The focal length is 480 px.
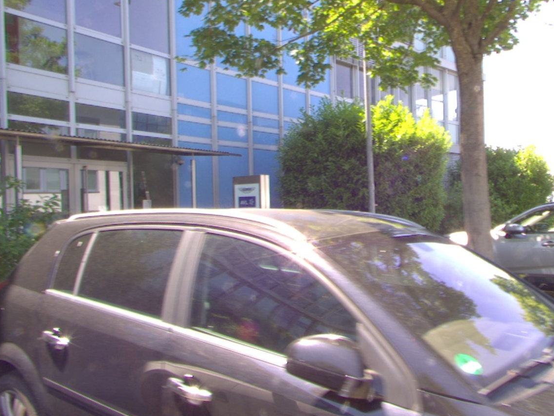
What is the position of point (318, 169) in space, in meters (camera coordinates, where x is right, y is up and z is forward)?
(0.99, 0.87, 11.26)

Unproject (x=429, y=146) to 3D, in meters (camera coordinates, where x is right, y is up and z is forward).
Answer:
(3.79, 1.48, 11.54)

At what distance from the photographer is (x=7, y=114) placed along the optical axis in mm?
9349

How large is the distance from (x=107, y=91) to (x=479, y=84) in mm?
8177

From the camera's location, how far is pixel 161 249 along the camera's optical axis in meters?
2.28

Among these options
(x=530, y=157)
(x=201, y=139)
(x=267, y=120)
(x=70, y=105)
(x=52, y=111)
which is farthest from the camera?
(x=530, y=157)

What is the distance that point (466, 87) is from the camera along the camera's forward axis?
5209mm

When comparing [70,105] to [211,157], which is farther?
[211,157]

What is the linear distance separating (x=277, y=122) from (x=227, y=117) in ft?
5.93

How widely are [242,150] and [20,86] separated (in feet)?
18.0

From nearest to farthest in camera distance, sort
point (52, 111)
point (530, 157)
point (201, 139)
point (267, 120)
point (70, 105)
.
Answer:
point (70, 105) → point (52, 111) → point (201, 139) → point (267, 120) → point (530, 157)

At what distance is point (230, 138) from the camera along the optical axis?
13.3 meters

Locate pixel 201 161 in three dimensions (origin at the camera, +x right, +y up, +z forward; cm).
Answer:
(-188, 114, 1263)

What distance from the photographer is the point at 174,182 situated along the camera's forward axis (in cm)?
1211

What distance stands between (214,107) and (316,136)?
290cm

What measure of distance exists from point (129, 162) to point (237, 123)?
3.37 metres

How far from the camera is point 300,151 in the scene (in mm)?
11468

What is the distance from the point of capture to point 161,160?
1249 centimetres

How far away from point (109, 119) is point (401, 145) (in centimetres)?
707

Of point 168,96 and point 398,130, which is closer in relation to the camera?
point 398,130

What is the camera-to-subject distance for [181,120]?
12.3 metres

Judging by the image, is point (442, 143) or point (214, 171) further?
point (214, 171)

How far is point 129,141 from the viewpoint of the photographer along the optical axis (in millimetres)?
11191
